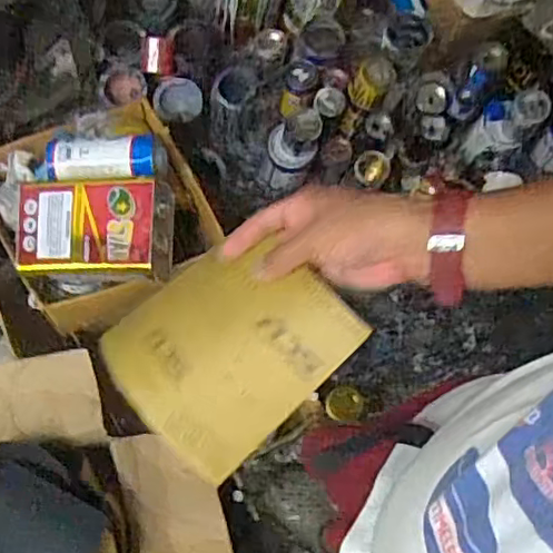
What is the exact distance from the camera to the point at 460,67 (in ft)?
5.016

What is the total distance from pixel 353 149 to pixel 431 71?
0.715ft

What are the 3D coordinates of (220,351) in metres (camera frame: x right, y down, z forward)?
(-0.048, 0.064, 0.553)

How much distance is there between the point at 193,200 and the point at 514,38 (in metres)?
0.766

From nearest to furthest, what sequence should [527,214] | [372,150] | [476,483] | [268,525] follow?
[476,483] → [527,214] → [268,525] → [372,150]

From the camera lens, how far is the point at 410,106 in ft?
5.077

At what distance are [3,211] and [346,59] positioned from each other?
83.2cm

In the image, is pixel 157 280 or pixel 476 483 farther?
pixel 157 280

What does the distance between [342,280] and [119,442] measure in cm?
77.0

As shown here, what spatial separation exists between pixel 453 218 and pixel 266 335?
0.162 m

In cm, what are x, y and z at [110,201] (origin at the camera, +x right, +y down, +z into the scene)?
(-27.3, -11.8, 108.9)

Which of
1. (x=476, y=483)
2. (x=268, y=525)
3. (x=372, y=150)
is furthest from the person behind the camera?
(x=372, y=150)

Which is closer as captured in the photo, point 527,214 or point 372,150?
point 527,214

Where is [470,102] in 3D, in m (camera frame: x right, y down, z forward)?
(0.393, -0.350, 1.538)

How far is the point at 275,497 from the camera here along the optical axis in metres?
1.309

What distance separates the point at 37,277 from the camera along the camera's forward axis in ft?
3.732

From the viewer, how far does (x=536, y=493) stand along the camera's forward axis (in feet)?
1.014

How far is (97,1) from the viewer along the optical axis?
137.9 cm

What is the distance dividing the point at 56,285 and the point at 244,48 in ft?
2.437

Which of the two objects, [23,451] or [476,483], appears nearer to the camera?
[476,483]

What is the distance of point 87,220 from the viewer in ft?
3.560

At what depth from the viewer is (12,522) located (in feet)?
3.715

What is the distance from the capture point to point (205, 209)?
1.237 m
